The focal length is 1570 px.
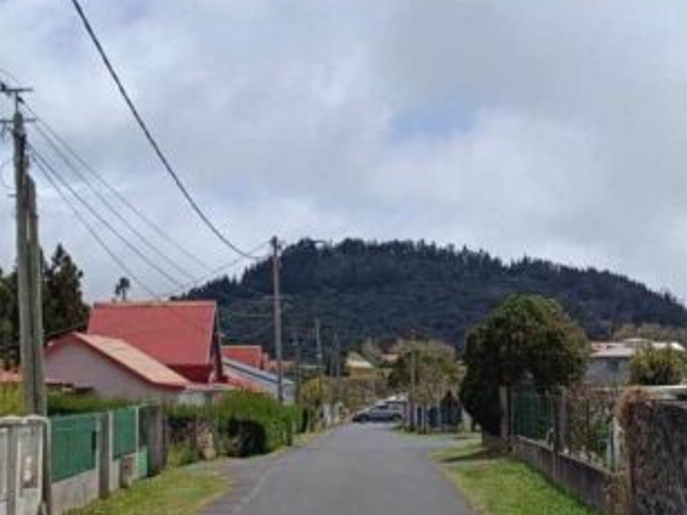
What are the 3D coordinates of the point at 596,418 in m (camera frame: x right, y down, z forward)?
(4.17, 2.64, 25.62)

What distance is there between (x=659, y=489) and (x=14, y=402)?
29.8m

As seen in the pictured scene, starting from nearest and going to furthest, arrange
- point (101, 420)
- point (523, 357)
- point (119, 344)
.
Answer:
point (101, 420)
point (523, 357)
point (119, 344)

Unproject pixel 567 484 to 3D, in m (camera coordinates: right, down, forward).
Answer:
(3.97, 4.03, 27.59)

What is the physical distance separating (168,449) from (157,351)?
35.9 metres

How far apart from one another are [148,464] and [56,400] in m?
2.79

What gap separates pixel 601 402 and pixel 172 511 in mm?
7372

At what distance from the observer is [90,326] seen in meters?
78.8

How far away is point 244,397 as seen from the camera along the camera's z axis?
192 feet

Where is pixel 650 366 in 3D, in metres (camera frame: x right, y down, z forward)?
(10.30, 3.67, 52.20)

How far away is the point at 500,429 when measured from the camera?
157 ft

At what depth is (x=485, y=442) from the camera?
50649 mm

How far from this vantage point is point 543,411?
3492 centimetres

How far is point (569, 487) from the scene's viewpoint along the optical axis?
89.2 ft

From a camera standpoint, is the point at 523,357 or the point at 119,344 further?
the point at 119,344

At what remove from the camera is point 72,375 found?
2530 inches

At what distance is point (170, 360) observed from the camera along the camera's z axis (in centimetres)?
7913

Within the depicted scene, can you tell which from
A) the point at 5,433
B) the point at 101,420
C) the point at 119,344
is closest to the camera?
the point at 5,433

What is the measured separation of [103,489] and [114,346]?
3731 cm

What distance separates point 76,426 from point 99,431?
262 cm

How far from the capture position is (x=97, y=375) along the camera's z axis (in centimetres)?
6396

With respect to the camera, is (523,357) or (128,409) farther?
(523,357)

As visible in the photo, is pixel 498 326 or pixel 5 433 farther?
pixel 498 326
